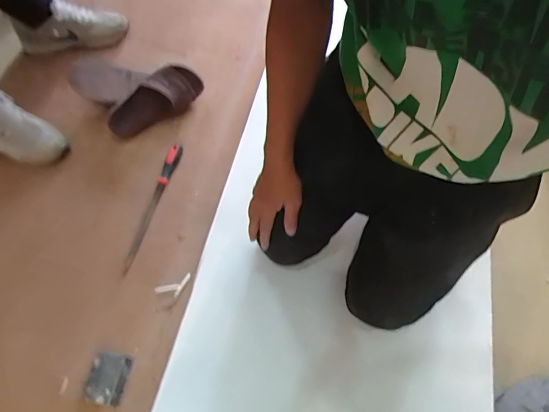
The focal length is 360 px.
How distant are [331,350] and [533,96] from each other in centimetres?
51.8

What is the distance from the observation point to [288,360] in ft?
2.028

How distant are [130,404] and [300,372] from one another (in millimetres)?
314

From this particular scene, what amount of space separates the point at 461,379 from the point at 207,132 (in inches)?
28.86

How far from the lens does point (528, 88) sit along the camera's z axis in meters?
0.238

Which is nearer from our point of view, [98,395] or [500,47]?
[500,47]

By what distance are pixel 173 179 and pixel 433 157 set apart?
58.2 centimetres

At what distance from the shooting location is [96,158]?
0.866m

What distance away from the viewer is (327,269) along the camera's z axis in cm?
66.0

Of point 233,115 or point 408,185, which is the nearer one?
point 408,185

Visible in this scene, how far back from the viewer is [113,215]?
0.774 metres

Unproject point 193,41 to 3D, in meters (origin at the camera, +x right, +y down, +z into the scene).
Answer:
(-0.220, -0.447, 0.978)

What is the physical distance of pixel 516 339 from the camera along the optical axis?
73.4 centimetres

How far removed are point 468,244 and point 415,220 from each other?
0.081m

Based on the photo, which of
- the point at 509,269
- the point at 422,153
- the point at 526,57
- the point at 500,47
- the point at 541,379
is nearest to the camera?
the point at 526,57

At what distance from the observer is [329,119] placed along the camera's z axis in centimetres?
58.2

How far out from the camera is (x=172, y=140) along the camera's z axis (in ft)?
2.751

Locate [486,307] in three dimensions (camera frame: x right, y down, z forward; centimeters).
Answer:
(41.1, 19.6, 66.9)

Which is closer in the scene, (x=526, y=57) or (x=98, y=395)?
(x=526, y=57)

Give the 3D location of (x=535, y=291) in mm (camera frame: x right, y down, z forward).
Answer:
(602, 197, 790)

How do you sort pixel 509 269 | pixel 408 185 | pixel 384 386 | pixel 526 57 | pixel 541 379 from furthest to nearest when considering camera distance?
pixel 509 269 > pixel 541 379 > pixel 384 386 > pixel 408 185 > pixel 526 57

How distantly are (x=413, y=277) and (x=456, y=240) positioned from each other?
8.6cm

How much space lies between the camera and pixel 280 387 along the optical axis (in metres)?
0.600
